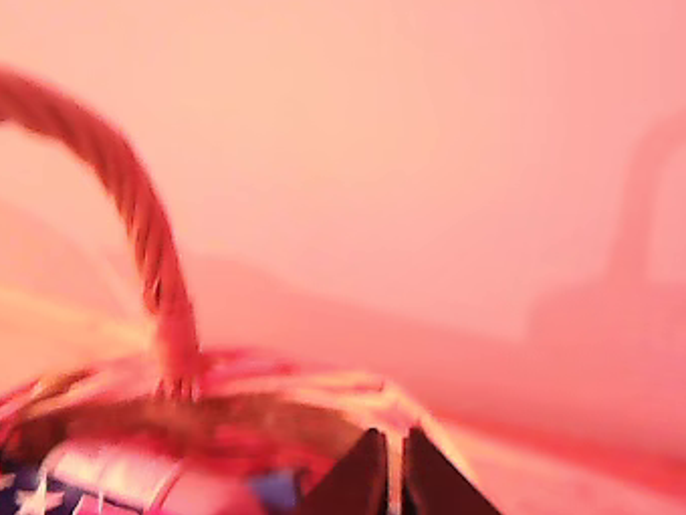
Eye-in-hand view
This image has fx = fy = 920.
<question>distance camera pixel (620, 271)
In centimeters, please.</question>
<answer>51.9cm</answer>
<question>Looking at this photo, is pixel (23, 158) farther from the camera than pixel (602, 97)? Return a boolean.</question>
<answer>true</answer>
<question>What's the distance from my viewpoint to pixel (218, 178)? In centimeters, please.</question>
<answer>58.0cm</answer>
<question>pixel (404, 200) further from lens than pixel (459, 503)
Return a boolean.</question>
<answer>true</answer>
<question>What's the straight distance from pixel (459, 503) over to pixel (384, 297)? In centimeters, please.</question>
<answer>48.8cm</answer>
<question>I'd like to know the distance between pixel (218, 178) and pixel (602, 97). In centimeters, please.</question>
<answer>24.3cm</answer>
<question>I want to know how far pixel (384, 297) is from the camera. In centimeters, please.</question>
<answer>59.3cm</answer>
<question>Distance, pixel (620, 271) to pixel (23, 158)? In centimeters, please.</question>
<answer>40.4cm</answer>
